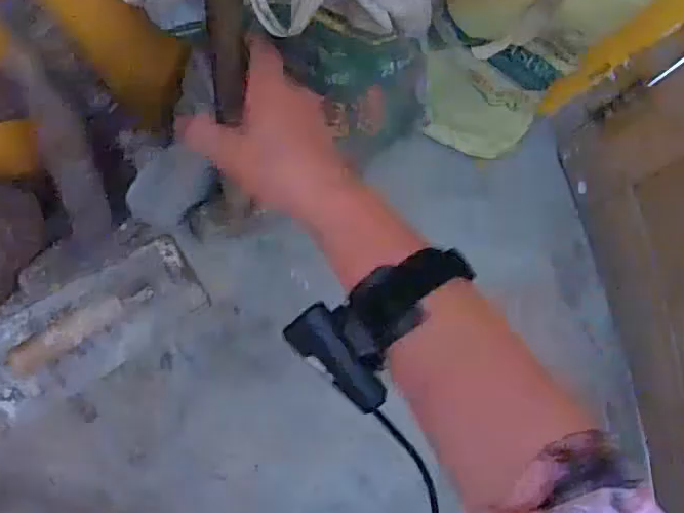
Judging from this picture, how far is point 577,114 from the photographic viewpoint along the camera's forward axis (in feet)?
2.506

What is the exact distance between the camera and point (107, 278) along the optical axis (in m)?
0.566

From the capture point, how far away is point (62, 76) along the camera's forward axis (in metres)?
0.319

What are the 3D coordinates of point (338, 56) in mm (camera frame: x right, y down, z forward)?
(5, -135, 421)

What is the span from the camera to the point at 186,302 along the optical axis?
59.4cm

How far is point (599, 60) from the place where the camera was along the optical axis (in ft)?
2.298

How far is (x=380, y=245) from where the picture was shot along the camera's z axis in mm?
356

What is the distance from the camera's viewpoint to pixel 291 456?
592 millimetres

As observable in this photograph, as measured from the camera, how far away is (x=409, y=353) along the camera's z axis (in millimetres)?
330

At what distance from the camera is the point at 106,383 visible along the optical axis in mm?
546

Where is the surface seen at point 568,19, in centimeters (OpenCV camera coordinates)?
(21.8, -20.7, 51.6)
